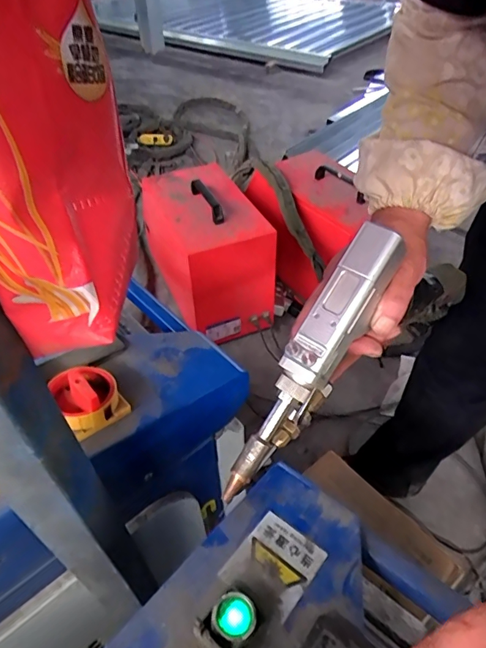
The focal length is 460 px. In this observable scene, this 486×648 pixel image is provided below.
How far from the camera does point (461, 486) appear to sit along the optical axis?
3.515 feet

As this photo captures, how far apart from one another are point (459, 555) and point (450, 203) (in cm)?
84.9

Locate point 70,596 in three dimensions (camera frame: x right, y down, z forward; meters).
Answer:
(-0.175, 0.275, 0.461)

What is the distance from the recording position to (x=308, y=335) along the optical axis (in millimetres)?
351

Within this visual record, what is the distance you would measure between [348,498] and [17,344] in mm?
667

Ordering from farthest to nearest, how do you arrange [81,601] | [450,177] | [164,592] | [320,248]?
[320,248] > [81,601] > [450,177] > [164,592]

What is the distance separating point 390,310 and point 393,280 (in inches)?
1.00

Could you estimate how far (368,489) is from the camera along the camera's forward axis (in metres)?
0.761

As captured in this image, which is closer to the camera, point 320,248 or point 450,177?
point 450,177

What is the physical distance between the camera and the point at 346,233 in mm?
1255

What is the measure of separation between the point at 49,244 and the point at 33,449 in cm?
12.2

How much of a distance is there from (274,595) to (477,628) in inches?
5.28

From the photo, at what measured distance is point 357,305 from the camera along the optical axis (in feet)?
1.135

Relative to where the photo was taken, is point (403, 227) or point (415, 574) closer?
point (415, 574)

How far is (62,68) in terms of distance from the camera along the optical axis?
18.3 cm

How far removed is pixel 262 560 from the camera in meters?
0.342

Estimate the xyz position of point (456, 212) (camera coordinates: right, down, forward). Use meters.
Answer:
(0.193, -0.101, 0.411)

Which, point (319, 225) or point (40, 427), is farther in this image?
point (319, 225)

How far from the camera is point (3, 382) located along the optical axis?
0.219m

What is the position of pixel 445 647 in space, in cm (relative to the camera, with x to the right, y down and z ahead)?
(11.0, 17.5, 24.7)

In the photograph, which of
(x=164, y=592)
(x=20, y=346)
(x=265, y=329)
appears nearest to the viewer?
(x=20, y=346)

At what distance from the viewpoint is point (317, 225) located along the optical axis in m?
1.273

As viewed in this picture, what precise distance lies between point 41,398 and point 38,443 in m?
0.025
